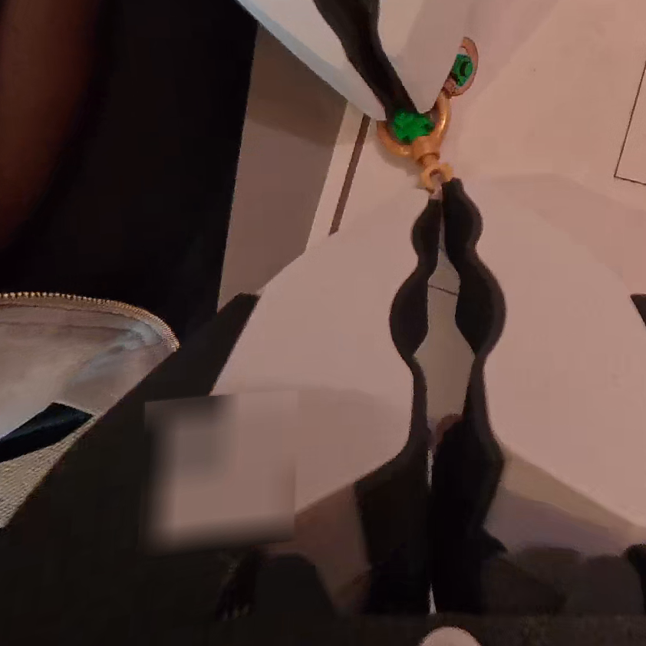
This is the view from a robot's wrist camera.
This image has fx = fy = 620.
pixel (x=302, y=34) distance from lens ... 12 cm
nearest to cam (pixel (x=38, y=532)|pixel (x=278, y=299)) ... pixel (x=38, y=532)
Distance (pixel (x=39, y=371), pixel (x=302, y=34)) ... 20 cm
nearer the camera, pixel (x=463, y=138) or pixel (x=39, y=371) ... pixel (x=463, y=138)
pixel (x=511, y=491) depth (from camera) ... 7 cm
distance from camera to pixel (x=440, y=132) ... 14 cm
